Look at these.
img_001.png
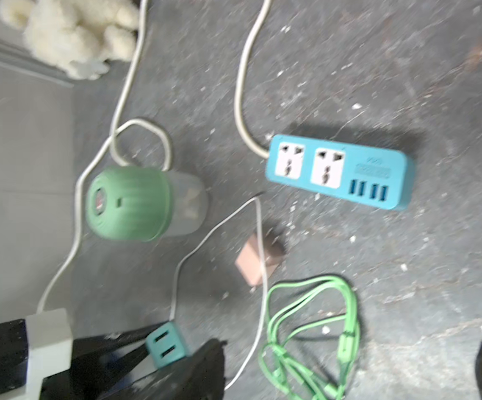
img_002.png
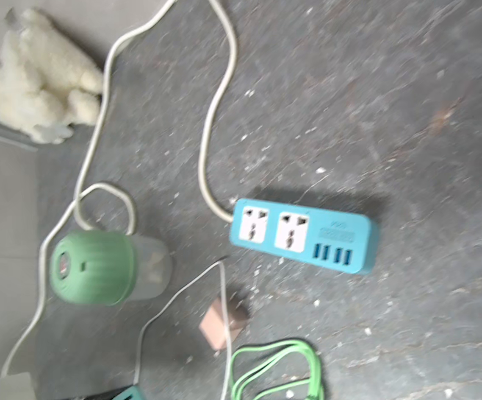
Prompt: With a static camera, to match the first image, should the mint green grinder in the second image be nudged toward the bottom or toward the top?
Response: toward the top

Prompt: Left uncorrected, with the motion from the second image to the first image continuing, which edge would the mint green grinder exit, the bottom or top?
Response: top

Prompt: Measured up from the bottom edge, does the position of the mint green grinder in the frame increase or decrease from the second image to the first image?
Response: increase

